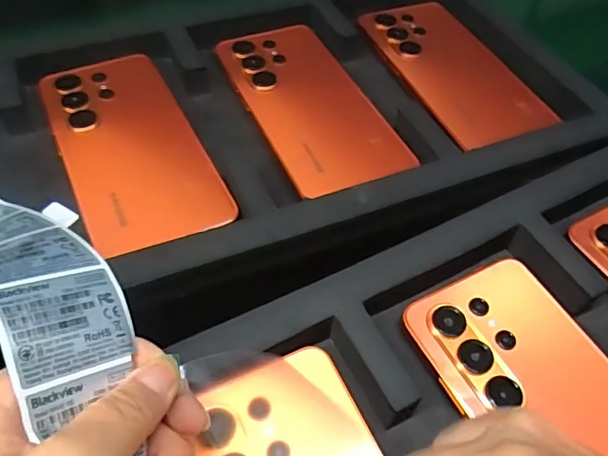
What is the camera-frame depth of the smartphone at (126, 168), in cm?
30.8
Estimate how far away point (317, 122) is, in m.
0.341
